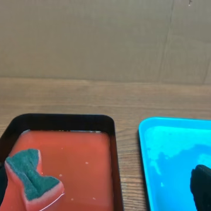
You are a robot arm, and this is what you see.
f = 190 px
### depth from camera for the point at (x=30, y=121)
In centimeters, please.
36.3cm

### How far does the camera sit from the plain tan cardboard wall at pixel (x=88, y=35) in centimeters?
55.8cm

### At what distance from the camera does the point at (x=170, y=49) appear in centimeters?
57.4cm

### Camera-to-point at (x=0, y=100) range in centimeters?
48.5cm

